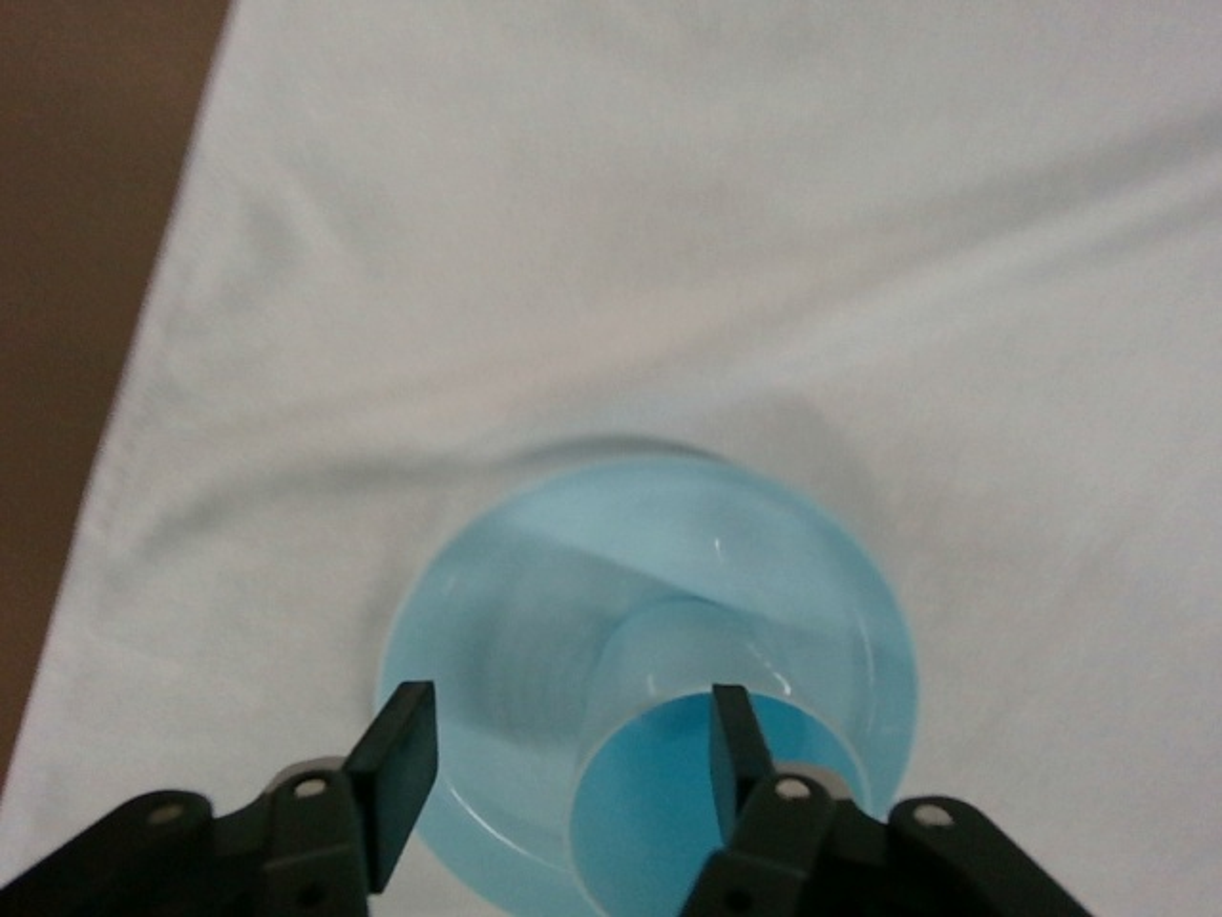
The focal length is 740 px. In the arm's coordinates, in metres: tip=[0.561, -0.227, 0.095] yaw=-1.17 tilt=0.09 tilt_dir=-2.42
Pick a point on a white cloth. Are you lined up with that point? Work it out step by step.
White cloth: at (898, 247)
Spot straight below the gripper: (578, 605)
Offset right in the picture: about 0.105 m
Offset up in the picture: about 0.115 m
Picture right, in the arm's axes = (cos(yaw), sin(yaw)) = (cos(-1.17), sin(-1.17)) = (0.390, -0.921)
Picture up, in the arm's axes = (-sin(yaw), cos(yaw)) = (0.921, 0.390)
Move = offset right * picture right + offset up * picture up = 0.105 * (0.390, -0.921) + 0.115 * (0.921, 0.390) = (0.147, -0.052) m
Goal = tip + move = (0.561, -0.227) + (0.147, -0.052) = (0.708, -0.279) m
Length of the move = sqrt(0.147^2 + (-0.052)^2) = 0.156 m
Lined up (within 0.02 m)? 0.156 >= 0.02, so no
